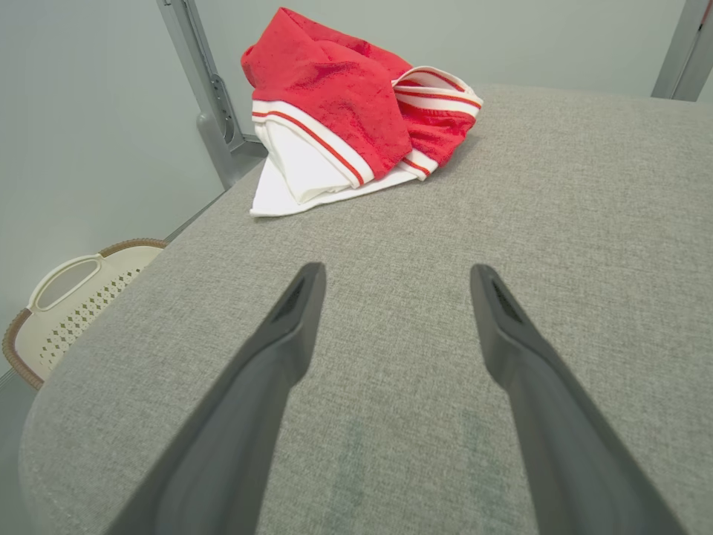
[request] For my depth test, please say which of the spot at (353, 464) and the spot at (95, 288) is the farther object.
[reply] the spot at (95, 288)
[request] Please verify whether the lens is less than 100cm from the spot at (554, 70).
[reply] yes
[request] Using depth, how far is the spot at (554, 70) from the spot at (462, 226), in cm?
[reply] about 58.2cm
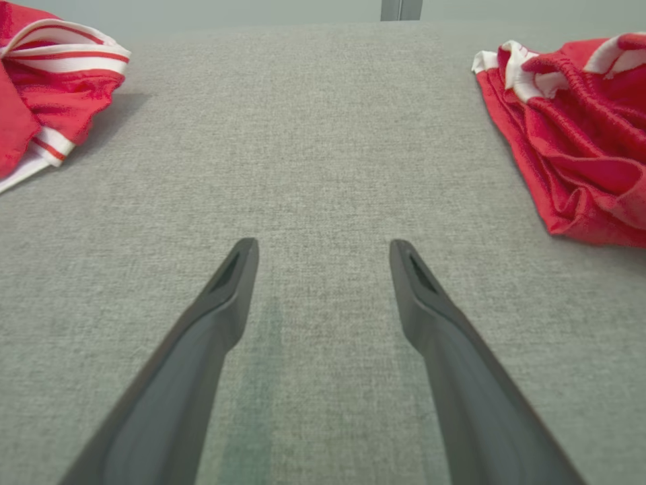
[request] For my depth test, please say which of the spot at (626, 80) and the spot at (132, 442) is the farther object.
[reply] the spot at (626, 80)
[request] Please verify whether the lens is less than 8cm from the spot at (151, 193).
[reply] no
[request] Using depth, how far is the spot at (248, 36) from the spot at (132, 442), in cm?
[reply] about 32.0cm
